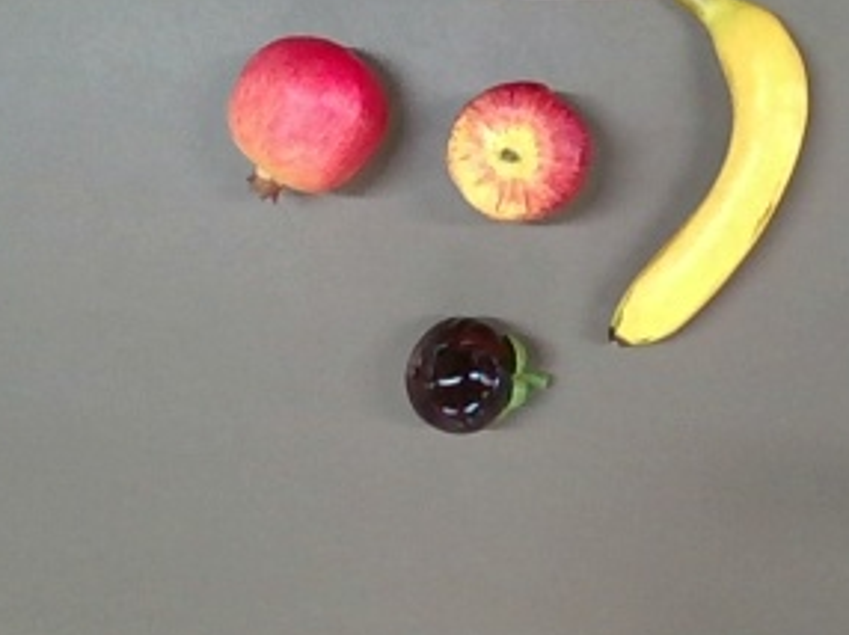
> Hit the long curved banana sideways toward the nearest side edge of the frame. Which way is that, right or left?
right
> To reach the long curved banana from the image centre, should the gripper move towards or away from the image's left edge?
away from
